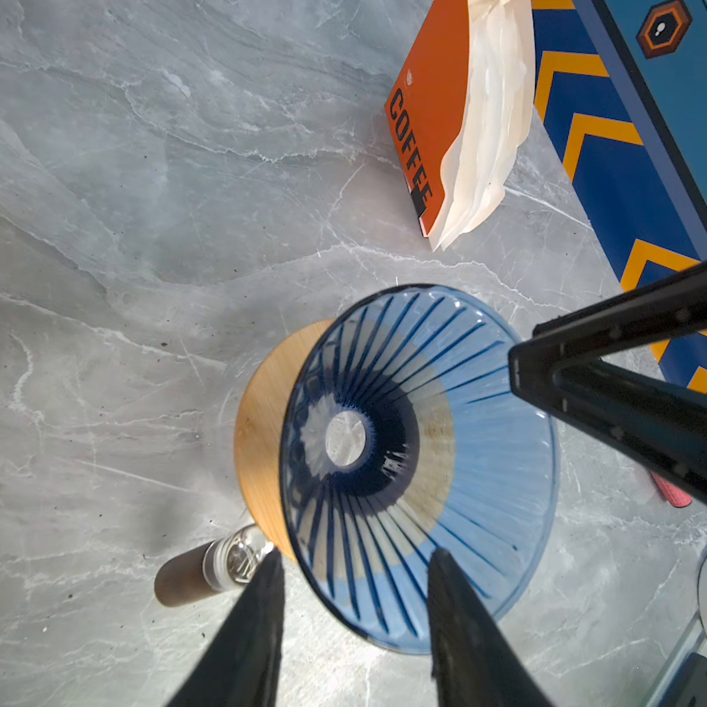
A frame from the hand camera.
gripper-frame in-plane TCP move to the coffee filter at <484, 122>: 9.2 centimeters right; 9.4 centimeters up.
the orange packet at <425, 111> left-right offset from the fingertips: 5.7 centimeters right.
